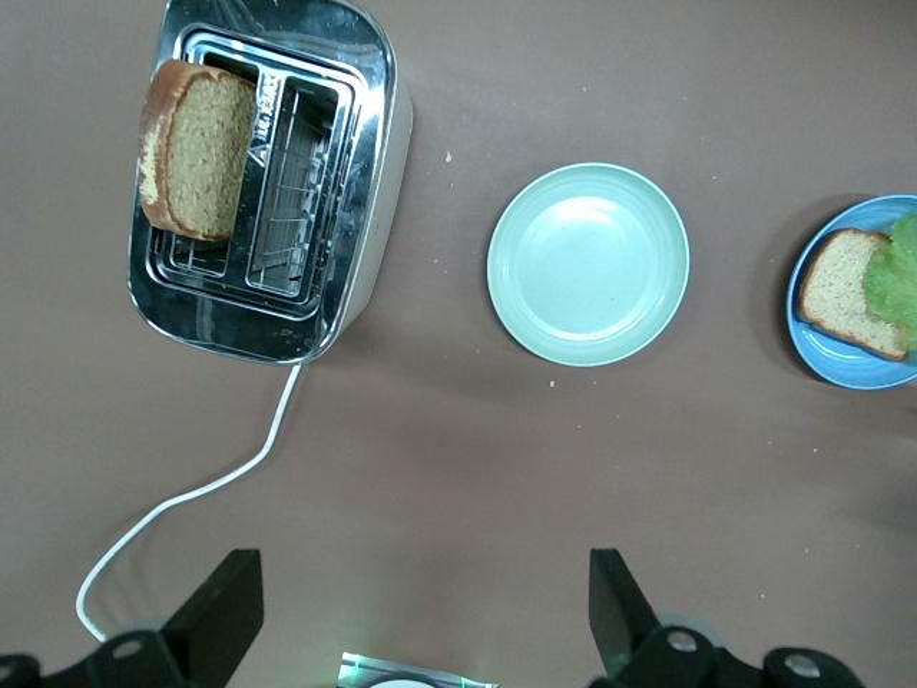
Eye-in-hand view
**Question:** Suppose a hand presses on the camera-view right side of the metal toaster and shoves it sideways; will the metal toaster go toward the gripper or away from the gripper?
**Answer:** Away from the gripper

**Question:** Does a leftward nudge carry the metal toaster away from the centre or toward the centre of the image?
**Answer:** Away from the centre

